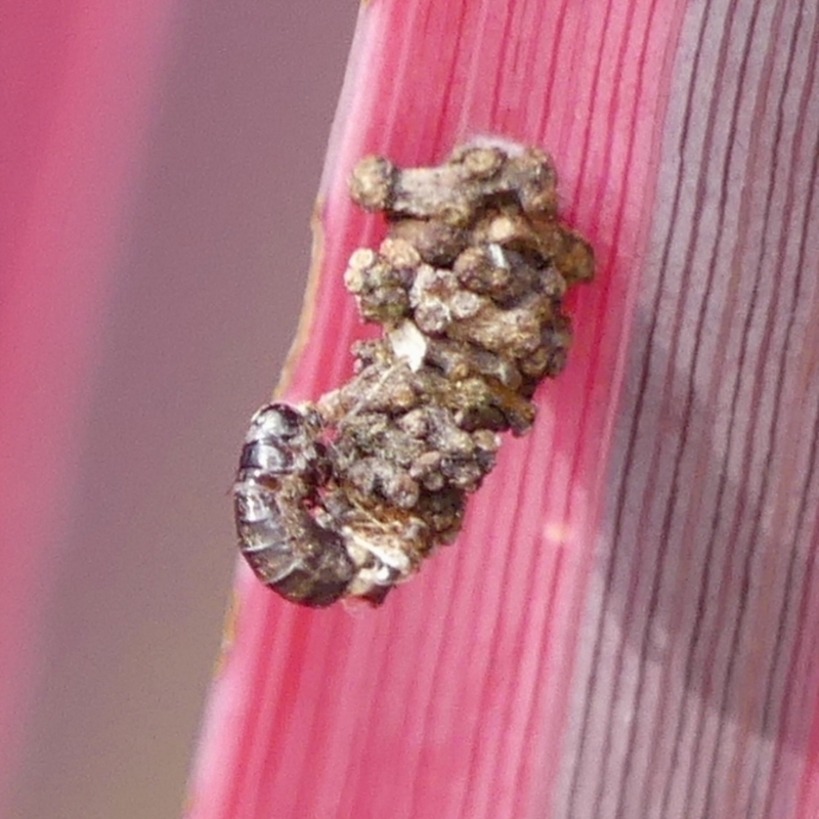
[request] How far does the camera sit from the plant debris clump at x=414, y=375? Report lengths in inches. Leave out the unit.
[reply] 1.5
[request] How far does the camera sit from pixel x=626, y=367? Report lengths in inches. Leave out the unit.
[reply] 1.6
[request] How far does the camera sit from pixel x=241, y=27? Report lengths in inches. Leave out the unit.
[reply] 1.6
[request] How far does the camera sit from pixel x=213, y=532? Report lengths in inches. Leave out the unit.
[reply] 1.6
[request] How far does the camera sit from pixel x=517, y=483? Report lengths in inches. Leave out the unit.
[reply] 1.6
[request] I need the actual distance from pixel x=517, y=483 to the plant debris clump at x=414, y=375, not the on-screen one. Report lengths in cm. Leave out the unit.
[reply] 0.4
